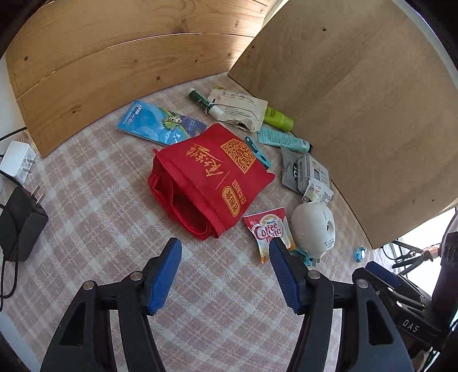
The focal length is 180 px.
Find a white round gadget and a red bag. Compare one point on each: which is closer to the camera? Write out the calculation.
White round gadget: at (312, 220), depth ≈ 18.6 cm
Red bag: at (205, 180), depth ≈ 15.3 cm
Compare the depths: 15.3 < 18.6
Closer: red bag
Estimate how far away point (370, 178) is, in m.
0.258
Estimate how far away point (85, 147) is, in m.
0.150
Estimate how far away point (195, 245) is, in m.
0.168
